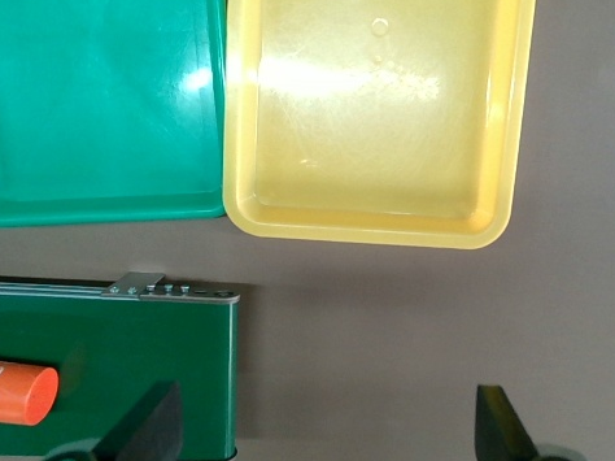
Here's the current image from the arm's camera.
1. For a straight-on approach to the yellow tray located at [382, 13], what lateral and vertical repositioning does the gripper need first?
2.8 cm right, 20.7 cm up
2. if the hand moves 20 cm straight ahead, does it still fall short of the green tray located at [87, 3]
Yes
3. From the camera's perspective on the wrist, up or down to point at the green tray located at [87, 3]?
Up
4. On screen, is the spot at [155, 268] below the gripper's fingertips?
No
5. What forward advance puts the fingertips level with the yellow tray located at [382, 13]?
Approx. 32.0 cm
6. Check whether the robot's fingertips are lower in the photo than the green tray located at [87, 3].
Yes
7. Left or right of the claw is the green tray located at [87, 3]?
Left
